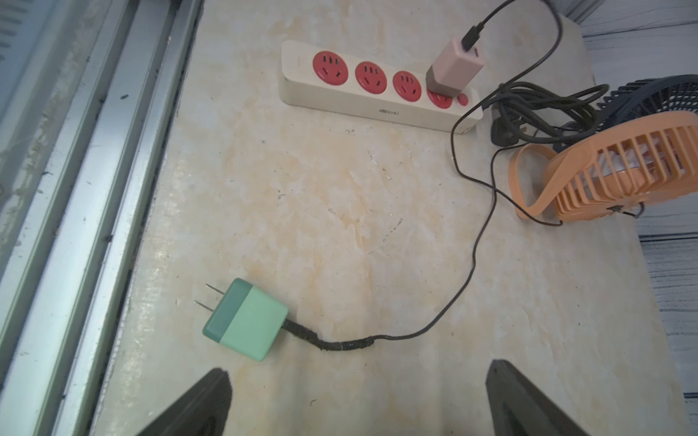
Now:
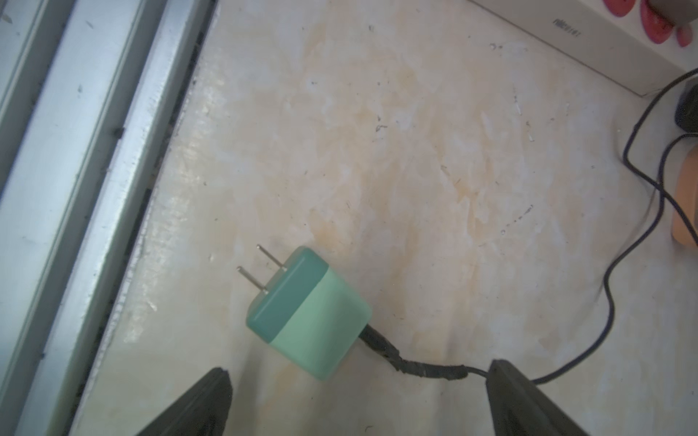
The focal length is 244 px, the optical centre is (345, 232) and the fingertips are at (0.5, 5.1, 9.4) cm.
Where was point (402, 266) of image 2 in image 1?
[314, 279]
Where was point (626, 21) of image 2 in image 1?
[420, 102]
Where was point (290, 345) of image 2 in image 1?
[233, 340]
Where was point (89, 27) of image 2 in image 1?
[88, 184]
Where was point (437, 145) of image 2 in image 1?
[323, 197]
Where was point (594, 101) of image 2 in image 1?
[428, 145]
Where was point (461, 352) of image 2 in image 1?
[373, 330]
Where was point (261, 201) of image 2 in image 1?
[207, 258]
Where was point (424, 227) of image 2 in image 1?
[325, 250]
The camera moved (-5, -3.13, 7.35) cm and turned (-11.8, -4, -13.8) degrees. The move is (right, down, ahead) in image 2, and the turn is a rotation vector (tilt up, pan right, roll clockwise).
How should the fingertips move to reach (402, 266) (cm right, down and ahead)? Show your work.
Match in image 1: (314, 279)
Lens distortion: small
With the camera's turn undone = (314, 279) rotated by (11.8, 4, 13.8) degrees = (327, 222)
Shift in x = 327 − 402 = -75 px
Pixels from centre = 327 − 345 = -18 px
Depth = (focal length × move right − pixels from centre × move ahead) ÷ shift = (244 × (-5) − (-18) × 7.35) ÷ (-75) = (-1220 − (-132.3)) ÷ (-75) = -1087.7 ÷ (-75) = 14.5 cm
Right of the camera = (x − centre x) × depth ÷ focal length = (402 − 345) × 14.5 ÷ 244 = 3.4 cm
Down from the camera = (y − centre y) × depth ÷ focal length = (266 − 232) × 14.5 ÷ 244 = 2.0 cm
From the fingertips = (right, down, depth) − fingertips = (3.4, 2.0, 14.5) − (0.5, 5.1, 9.4) = (2.9, -3.1, 5.1) cm
If I closed now, would that point be between the fingertips? no
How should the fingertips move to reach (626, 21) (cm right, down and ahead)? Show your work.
Match in image 1: (420, 102)
Lens distortion: small
With the camera's turn undone = (420, 102) rotated by (11.8, 4, 13.8) degrees = (492, 53)
Shift in x = 492 − 626 = -134 px
Pixels from centre = 492 − 345 = 147 px
Depth = (focal length × move right − pixels from centre × move ahead) ÷ shift = (244 × (-5) − 147 × 7.35) ÷ (-134) = (-1220 − 1080.45) ÷ (-134) = -2300.45 ÷ (-134) = 17.2 cm
Right of the camera ≈ 19.7 cm
Down from the camera ≈ -13.9 cm
From the fingertips = (right, down, depth) − fingertips = (19.7, -13.9, 17.2) − (0.5, 5.1, 9.4) = (19.2, -19.0, 7.8) cm
If I closed now, would that point be between the fingertips? no
